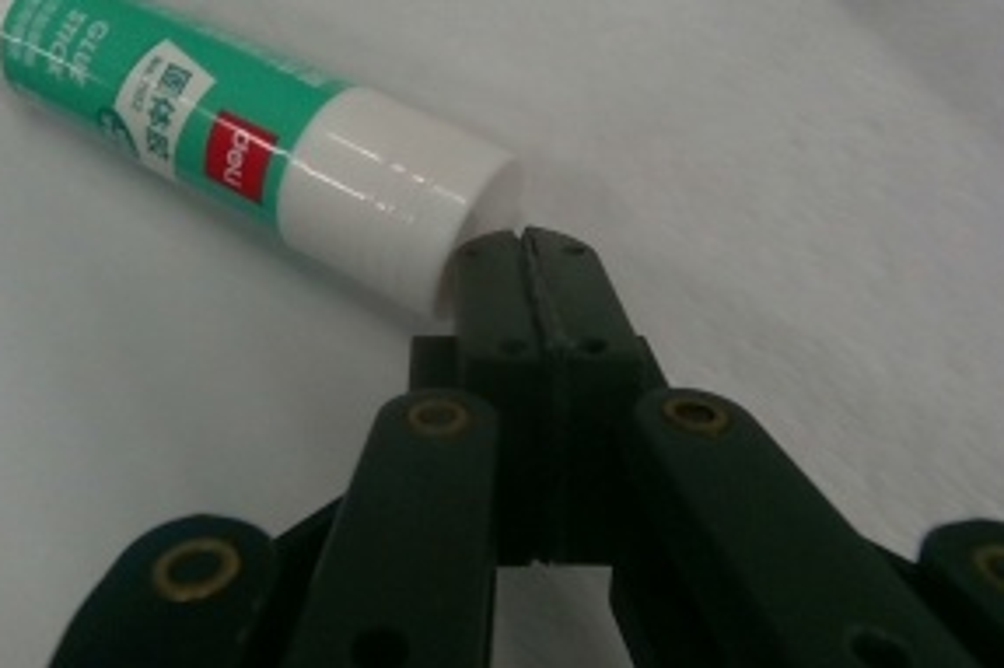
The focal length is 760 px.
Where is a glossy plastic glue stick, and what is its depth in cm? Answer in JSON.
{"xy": [376, 187], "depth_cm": 9.9}
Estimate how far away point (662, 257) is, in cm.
11.3
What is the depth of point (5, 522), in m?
0.127
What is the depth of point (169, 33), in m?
0.111
